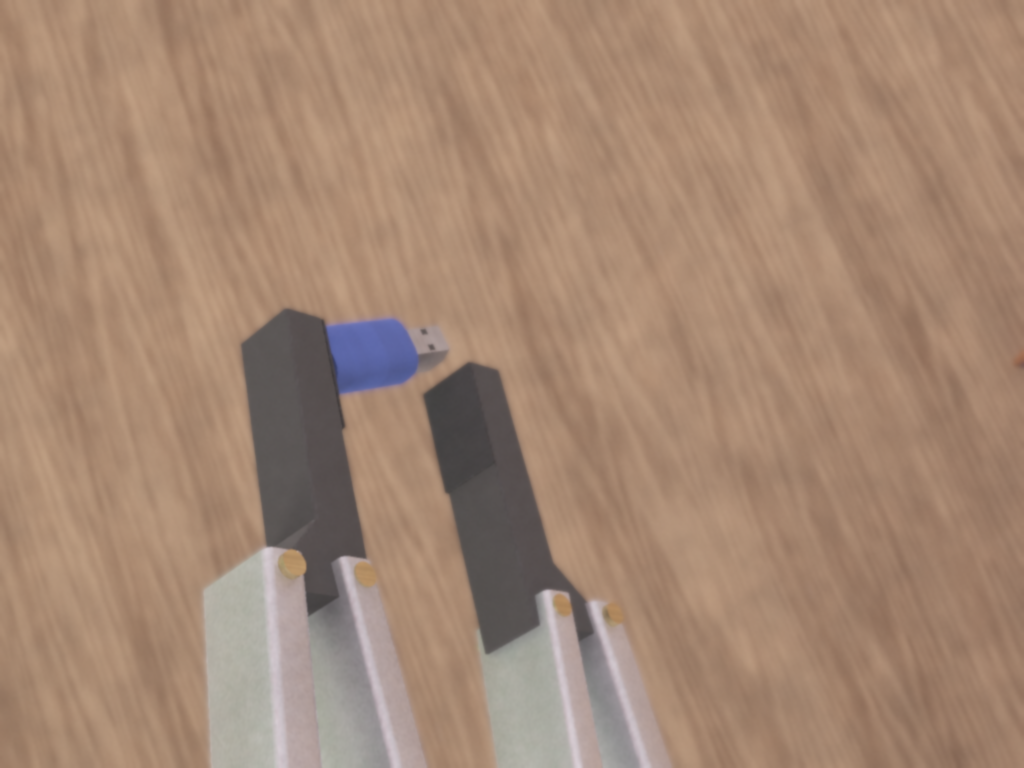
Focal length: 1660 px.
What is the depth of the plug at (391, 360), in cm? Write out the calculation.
Real span ≈ 1.3 cm
Endpoints: (385, 318), (396, 385)
Apparent span = √((396 - 385)² + (385 - 318)²) = 68 px
Distance = focal length × real span / apparent span = 1660 × 1.3 / 68 = 31.7 cm
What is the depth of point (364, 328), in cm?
31.3
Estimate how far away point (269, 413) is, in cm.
29.2
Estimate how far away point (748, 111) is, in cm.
176.5
